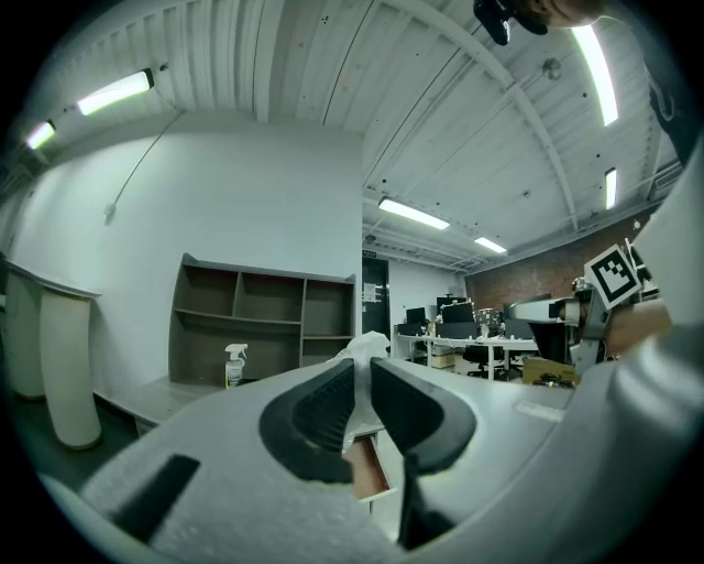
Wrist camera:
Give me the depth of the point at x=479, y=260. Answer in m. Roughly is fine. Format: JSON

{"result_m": 4.2}

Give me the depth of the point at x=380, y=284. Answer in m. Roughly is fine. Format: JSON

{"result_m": 4.1}

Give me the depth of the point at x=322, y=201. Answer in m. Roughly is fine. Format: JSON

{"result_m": 1.0}

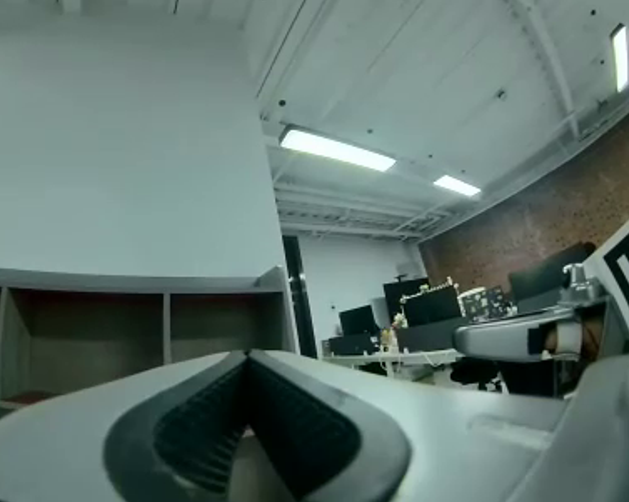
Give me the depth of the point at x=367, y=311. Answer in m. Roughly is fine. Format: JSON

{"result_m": 3.1}

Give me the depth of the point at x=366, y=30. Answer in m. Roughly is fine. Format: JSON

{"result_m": 1.4}

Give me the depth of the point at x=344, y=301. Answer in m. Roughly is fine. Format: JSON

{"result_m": 4.1}

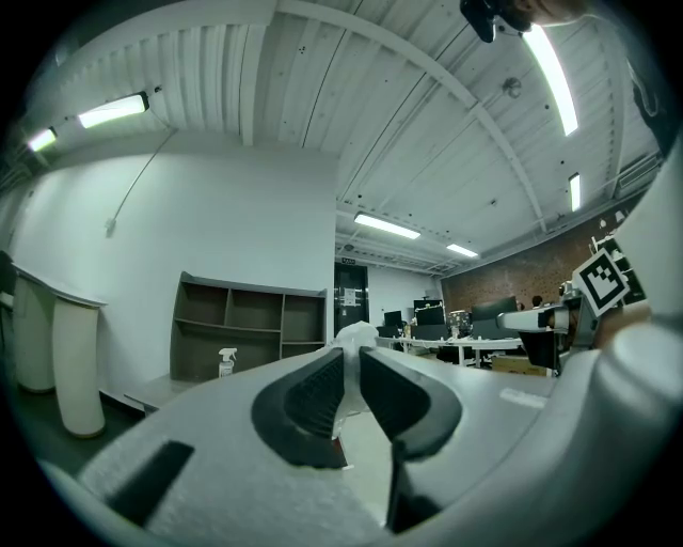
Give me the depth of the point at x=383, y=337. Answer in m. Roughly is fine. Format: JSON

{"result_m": 3.5}

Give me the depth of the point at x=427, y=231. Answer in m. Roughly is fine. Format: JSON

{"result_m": 3.1}

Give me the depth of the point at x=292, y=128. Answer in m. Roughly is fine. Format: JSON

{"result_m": 1.3}

